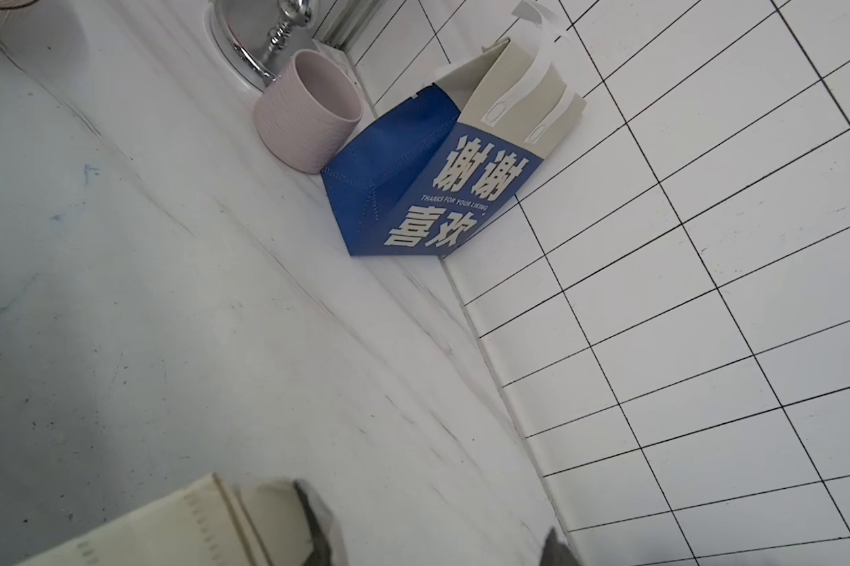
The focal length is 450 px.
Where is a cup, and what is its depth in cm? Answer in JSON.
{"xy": [308, 112], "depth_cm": 48.8}
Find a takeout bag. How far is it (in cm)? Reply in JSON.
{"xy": [448, 154], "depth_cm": 46.9}
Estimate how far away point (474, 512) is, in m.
0.521
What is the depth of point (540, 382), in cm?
65.5
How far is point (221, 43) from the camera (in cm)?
53.2
